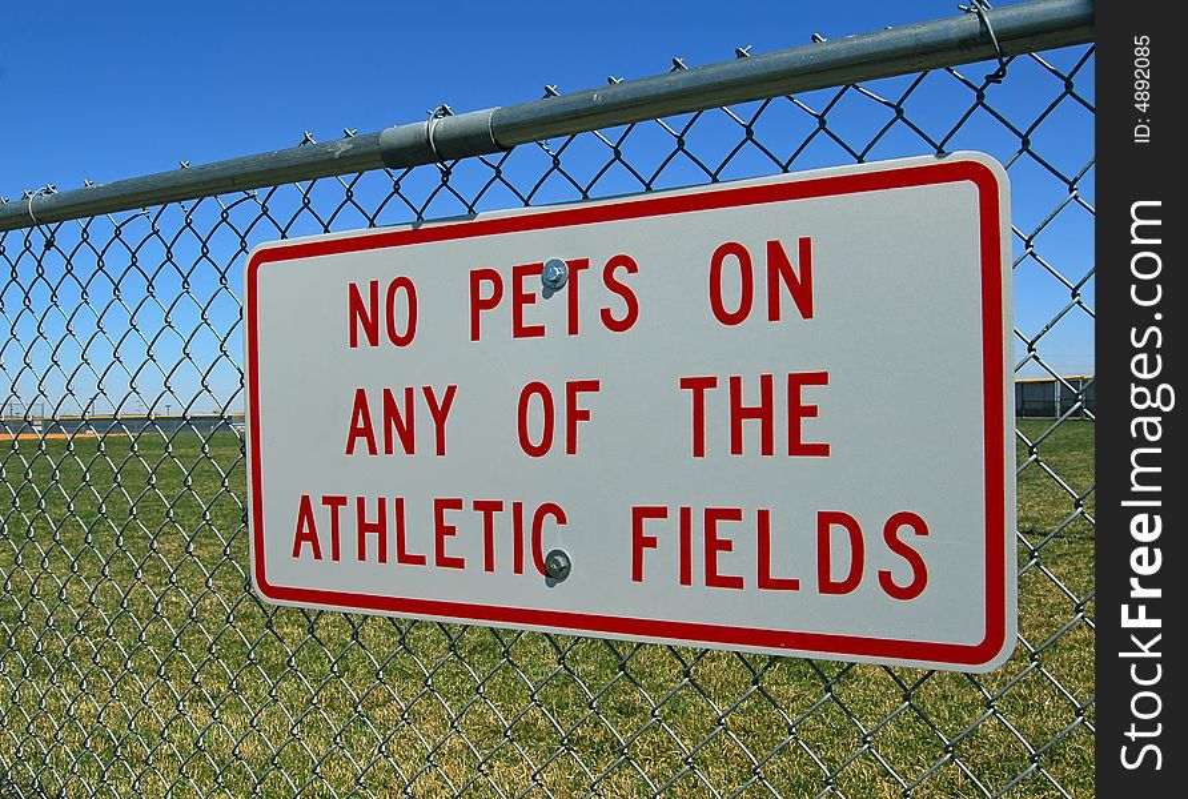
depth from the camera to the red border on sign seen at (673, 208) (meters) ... 1.114
